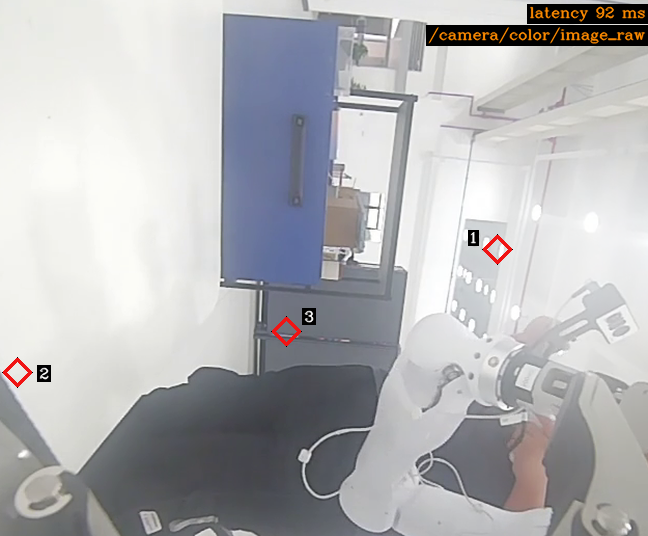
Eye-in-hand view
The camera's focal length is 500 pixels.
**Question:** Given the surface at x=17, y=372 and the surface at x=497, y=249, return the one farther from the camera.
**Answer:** surface at x=497, y=249

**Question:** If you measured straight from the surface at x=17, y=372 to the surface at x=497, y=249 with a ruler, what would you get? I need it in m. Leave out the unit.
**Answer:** 7.59

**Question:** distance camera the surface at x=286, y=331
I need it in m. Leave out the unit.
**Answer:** 4.31

